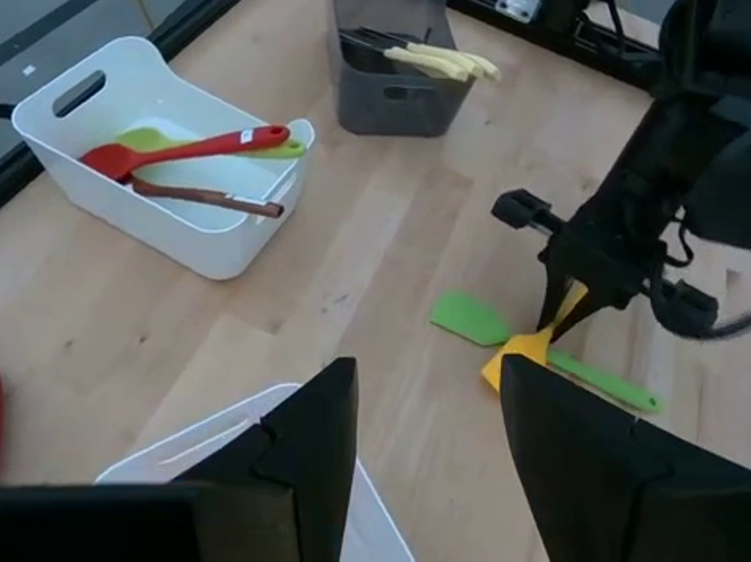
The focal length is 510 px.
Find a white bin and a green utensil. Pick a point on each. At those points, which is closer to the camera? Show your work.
White bin: pixel (210, 236), depth ≈ 34.5 cm
Green utensil: pixel (616, 388), depth ≈ 41.3 cm
Depths: 34.5 < 41.3
Closer: white bin
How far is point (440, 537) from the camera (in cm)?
33.1
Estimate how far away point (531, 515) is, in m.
0.349
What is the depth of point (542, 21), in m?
0.659
